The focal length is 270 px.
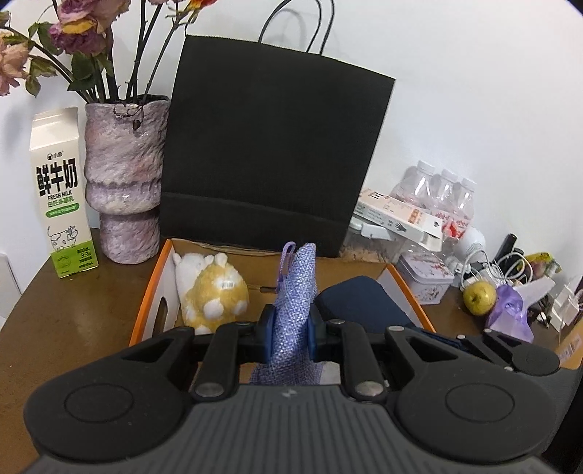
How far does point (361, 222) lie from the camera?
0.385m

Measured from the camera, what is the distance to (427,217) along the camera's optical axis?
0.390 m

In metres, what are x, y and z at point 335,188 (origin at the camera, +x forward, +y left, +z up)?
(0.334, -0.056, 0.069)

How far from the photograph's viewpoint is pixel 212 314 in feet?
0.815

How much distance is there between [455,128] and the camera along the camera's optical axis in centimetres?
41.4

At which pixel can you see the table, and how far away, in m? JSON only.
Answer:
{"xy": [73, 310], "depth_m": 0.265}

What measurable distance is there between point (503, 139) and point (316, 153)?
464mm

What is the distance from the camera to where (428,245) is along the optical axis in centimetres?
35.5

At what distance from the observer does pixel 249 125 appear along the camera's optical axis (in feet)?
0.946

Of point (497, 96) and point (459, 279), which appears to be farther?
point (459, 279)

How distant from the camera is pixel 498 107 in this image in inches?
15.17

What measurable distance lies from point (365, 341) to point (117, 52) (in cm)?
49.2

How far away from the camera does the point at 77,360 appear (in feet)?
0.701

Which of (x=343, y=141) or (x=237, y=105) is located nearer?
(x=237, y=105)

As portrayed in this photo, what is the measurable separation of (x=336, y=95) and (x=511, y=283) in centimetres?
64.4

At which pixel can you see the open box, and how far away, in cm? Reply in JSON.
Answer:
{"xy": [146, 303], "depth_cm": 23.2}

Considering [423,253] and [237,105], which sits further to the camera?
[423,253]

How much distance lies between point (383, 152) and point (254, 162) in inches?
9.72

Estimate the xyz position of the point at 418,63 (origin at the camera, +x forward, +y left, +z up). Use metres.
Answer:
(0.346, -0.217, 0.304)
